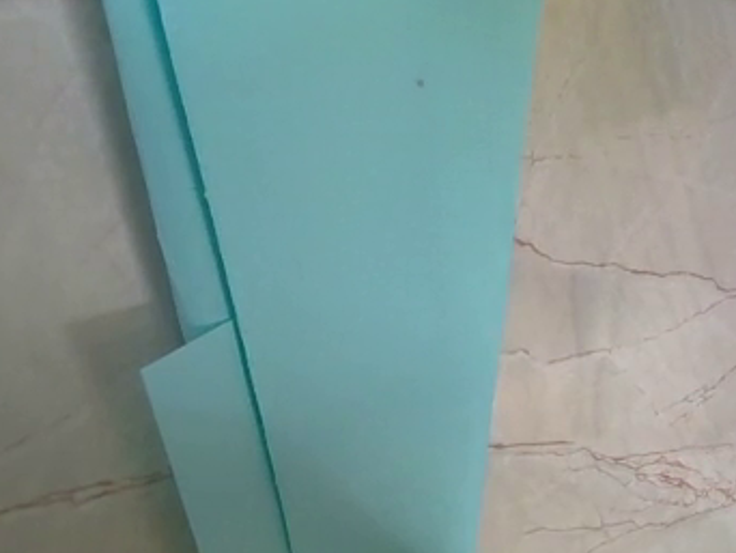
- lens-to-spot at 57,291 distance (millimetres): 67
- depth reading for the spot at 422,310 (millimetres): 86
- less depth (the spot at 74,173 vs the spot at 513,539): spot at 74,173
- the spot at 41,468 distance from lens (millimetres): 67
